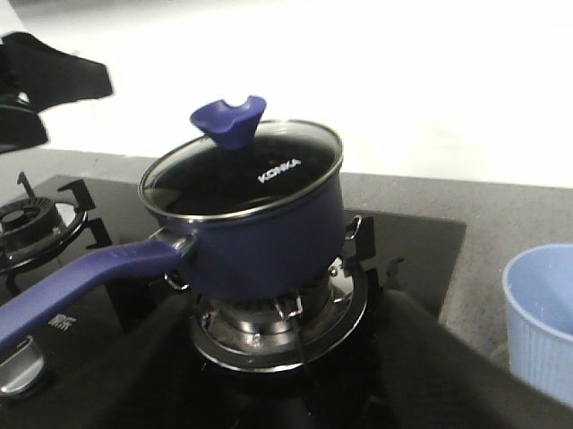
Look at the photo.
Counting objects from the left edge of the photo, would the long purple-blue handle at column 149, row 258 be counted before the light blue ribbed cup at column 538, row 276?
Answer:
Yes
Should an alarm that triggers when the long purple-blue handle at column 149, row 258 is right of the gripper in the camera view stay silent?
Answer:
Yes
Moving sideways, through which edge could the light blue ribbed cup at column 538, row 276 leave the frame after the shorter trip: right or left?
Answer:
Right
